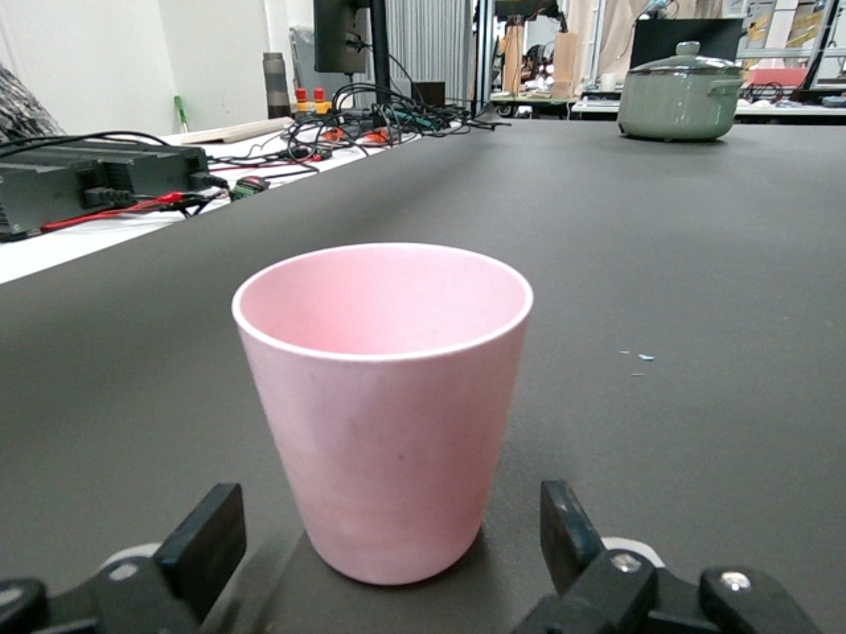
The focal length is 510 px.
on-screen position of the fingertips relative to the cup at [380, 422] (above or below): below
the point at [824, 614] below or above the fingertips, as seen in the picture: below
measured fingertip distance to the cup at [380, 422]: 6.9 centimeters
